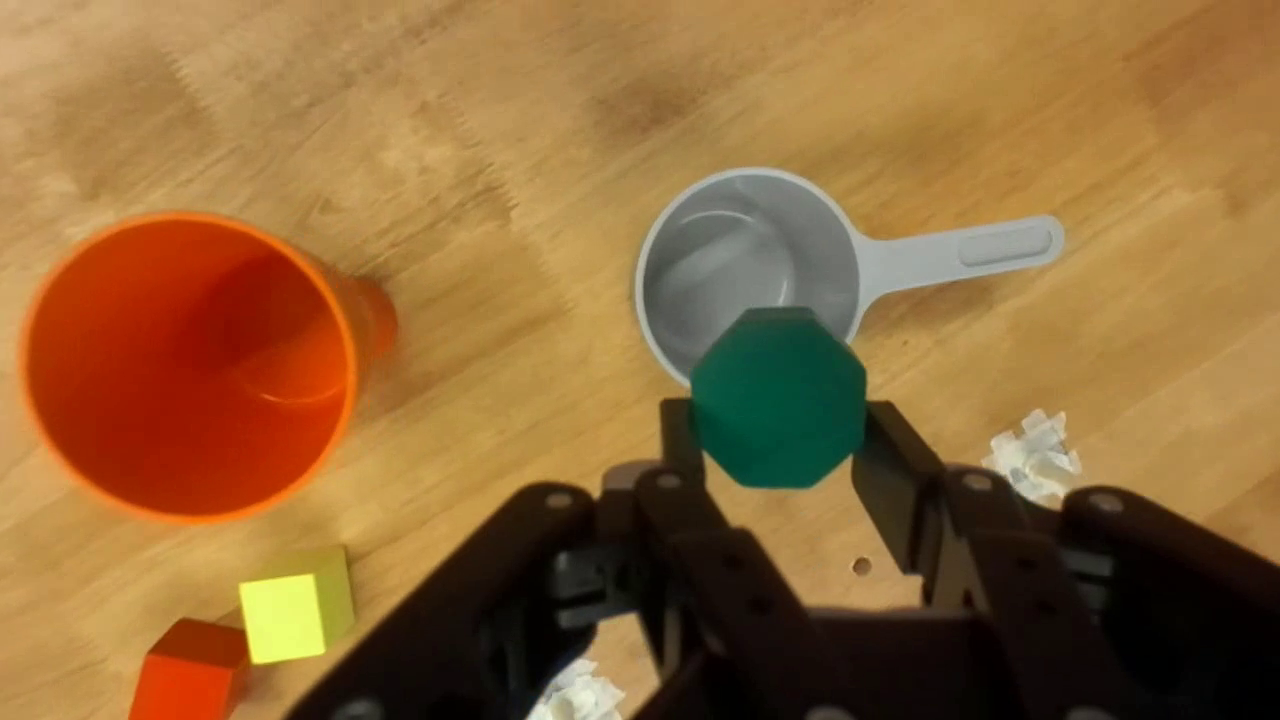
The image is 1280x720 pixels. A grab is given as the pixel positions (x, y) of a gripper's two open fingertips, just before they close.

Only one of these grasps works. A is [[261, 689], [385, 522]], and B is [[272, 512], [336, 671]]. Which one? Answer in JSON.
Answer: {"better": "B", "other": "blocked"}

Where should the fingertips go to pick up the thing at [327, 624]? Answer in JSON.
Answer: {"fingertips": [[237, 602], [371, 583]]}

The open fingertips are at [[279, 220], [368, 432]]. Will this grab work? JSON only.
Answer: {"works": true}

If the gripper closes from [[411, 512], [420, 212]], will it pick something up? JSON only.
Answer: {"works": false, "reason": "slips"}

